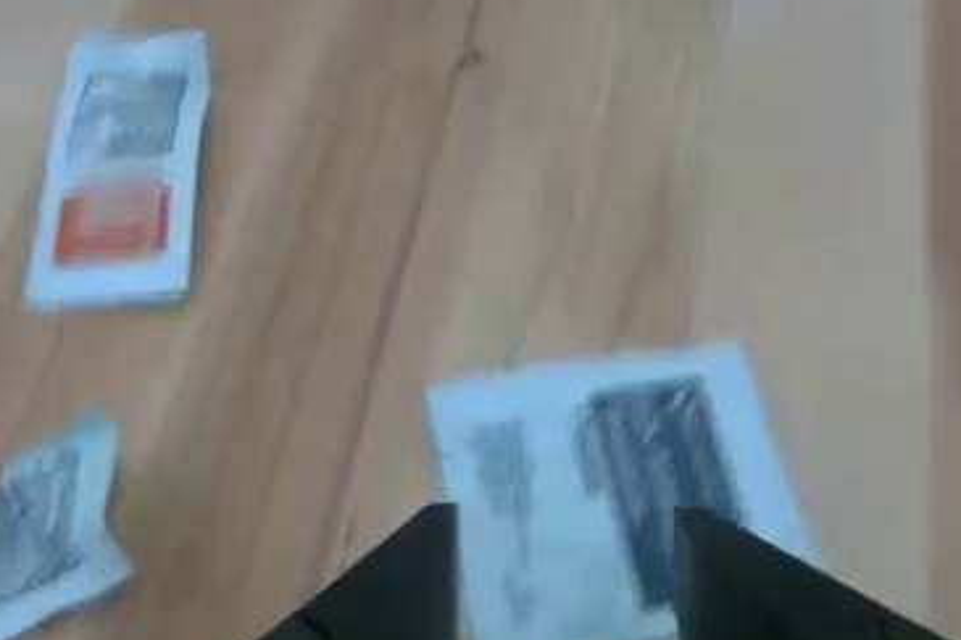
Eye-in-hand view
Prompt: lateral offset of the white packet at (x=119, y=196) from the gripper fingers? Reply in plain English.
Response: The lateral offset of the white packet at (x=119, y=196) from the gripper fingertips is 0.082 metres left.

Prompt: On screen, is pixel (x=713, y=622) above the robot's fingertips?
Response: No.

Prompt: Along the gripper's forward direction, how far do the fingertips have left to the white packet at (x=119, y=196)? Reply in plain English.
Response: Moving straight along its axis, the tool tip reaches the level of the white packet at (x=119, y=196) after 0.072 metres.

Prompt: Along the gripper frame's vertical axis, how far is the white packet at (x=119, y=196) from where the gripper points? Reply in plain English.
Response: The gripper's vertical error to the white packet at (x=119, y=196), expressed in its own frame, is 0.033 metres up.

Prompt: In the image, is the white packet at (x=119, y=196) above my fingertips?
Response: Yes.

